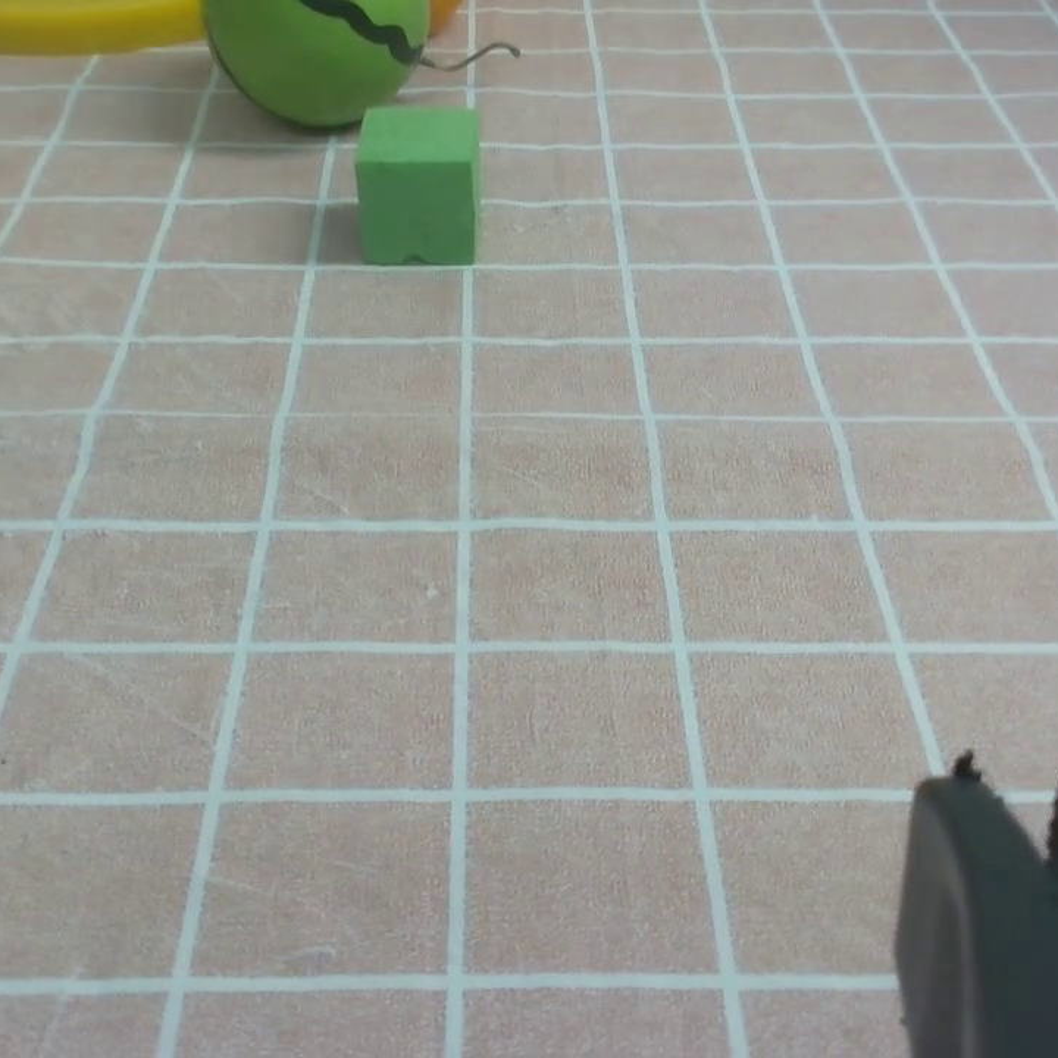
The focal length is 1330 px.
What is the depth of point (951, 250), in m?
0.411
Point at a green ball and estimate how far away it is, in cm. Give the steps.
Position in the image: (321, 56)
Edges: (219, 65), (416, 65)
Size in the image = 416 − 219 = 197 px
Actual size ≈ 6.5 cm
Depth = focal length × actual size ÷ size in the image = 1330 × 6.5 ÷ 197 = 43.9 cm
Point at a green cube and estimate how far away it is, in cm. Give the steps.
Position in the image: (418, 141)
Edges: (418, 108), (418, 260)
Size in the image = 260 − 108 = 152 px
Actual size ≈ 4.5 cm
Depth = focal length × actual size ÷ size in the image = 1330 × 4.5 ÷ 152 = 39.4 cm
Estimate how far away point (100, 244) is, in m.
0.411
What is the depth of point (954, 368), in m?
0.367
